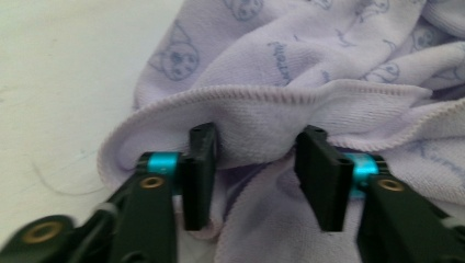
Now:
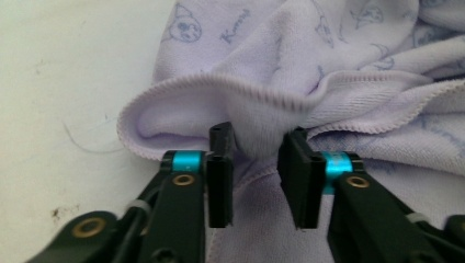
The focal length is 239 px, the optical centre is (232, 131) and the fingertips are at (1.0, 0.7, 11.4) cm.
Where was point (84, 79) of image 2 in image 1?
[57, 107]
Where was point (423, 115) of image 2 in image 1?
[421, 141]
